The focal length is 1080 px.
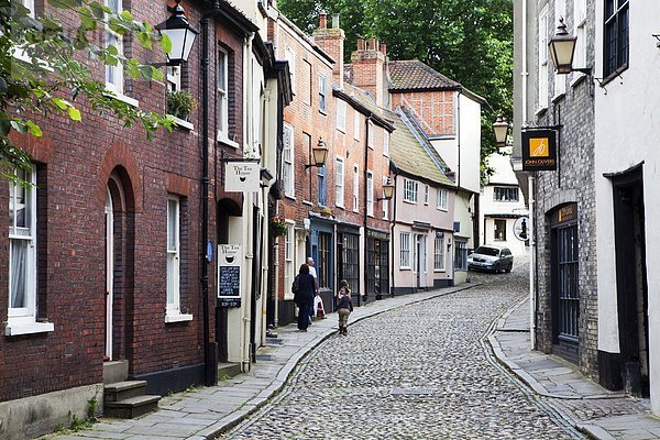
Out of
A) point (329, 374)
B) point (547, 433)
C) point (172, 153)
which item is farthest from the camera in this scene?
point (329, 374)

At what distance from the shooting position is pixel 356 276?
38.7 meters

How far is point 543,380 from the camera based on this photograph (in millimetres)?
17172

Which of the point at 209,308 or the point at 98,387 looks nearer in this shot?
the point at 98,387

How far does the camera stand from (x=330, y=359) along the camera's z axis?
2117cm

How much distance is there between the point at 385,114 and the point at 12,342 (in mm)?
39954

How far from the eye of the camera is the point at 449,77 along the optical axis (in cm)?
5391

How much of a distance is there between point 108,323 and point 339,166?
23461mm

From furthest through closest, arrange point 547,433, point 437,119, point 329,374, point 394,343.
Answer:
point 437,119 → point 394,343 → point 329,374 → point 547,433

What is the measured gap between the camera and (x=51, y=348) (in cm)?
1152

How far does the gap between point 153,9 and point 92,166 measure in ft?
9.77

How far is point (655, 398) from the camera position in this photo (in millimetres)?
12883

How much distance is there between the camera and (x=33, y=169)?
1135 centimetres

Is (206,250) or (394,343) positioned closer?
(206,250)

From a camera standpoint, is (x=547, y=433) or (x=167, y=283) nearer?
(x=547, y=433)

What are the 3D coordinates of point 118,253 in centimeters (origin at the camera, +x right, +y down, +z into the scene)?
(-270, 43, 1380)

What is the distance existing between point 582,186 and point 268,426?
24.1ft

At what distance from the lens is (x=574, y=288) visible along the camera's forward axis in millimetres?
18984

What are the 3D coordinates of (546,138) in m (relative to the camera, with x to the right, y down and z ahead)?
(3.88, -1.47, 19.38)

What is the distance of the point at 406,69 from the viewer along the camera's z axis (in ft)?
172

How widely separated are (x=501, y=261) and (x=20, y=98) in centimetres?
5568

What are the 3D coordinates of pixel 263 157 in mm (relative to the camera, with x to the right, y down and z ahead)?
(-1426, -1331, 23141)

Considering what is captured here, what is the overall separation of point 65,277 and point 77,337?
72 cm
